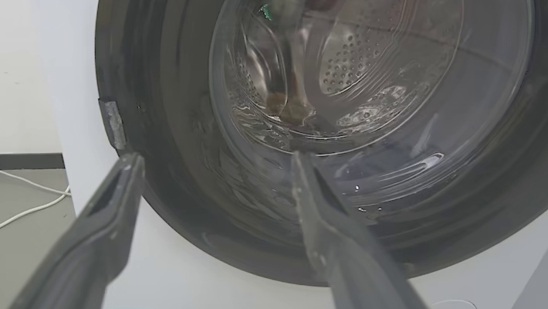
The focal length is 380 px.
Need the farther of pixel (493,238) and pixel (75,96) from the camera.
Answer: pixel (493,238)
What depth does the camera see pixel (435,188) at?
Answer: 444 millimetres
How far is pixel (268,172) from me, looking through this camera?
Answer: 429 millimetres
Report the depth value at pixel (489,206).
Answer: 442 millimetres
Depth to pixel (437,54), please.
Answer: 428 millimetres
